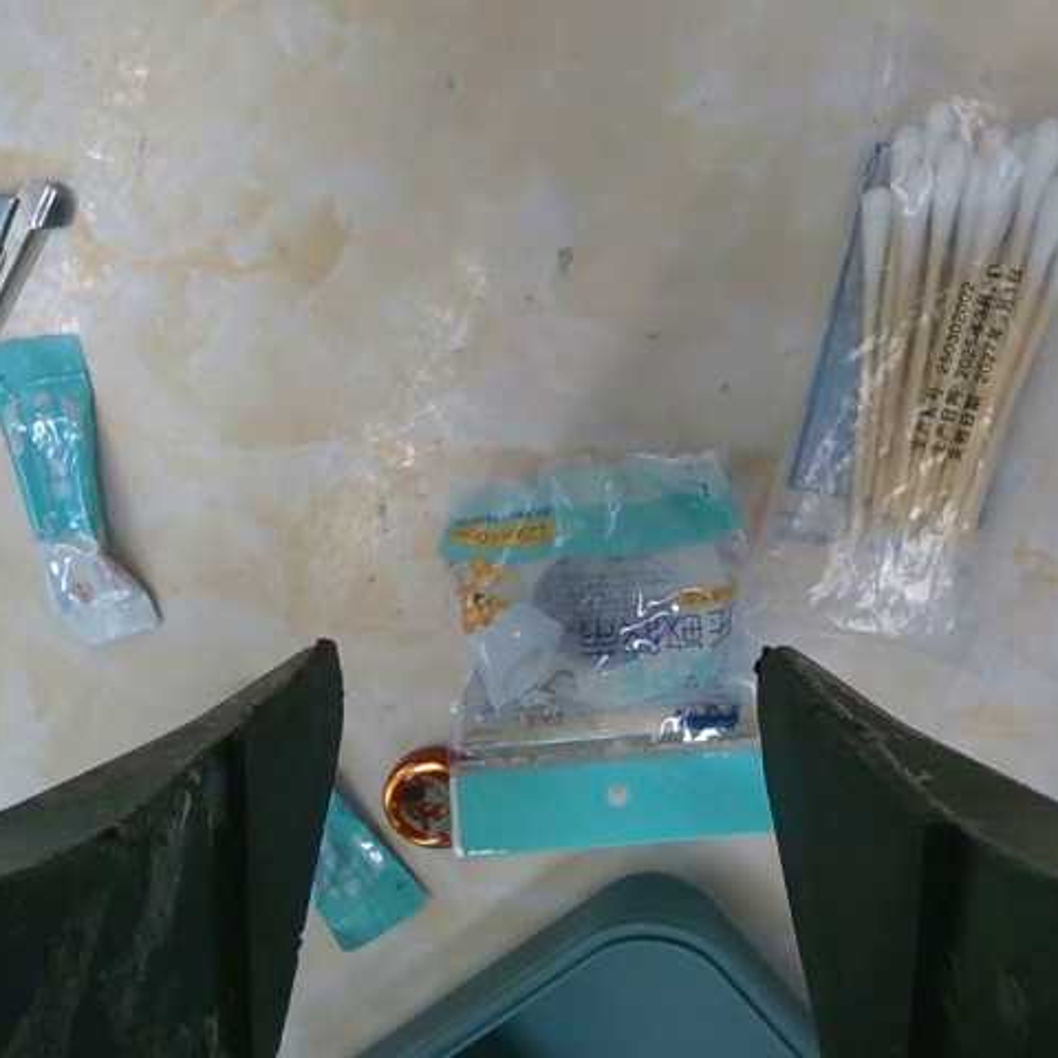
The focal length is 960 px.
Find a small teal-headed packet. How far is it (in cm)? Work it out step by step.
Position in the image: (38, 380)
Endpoints: (26, 341), (110, 640)
Size in the image = √((110 - 26)² + (640 - 341)²) = 311 px
Physical size ≈ 7.5 cm
Depth = focal length · physical size / size in the image = 960 · 7.5 / 311 = 23.2 cm
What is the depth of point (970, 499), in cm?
21.0
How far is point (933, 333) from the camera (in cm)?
19.6
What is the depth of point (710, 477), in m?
0.204
